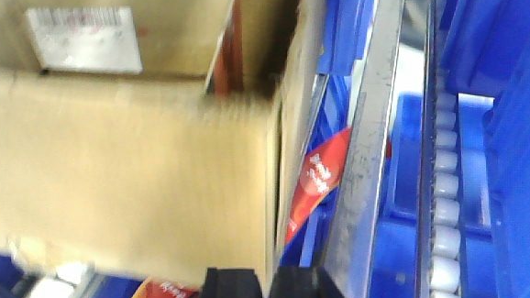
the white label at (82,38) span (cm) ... 10
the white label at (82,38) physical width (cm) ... 6
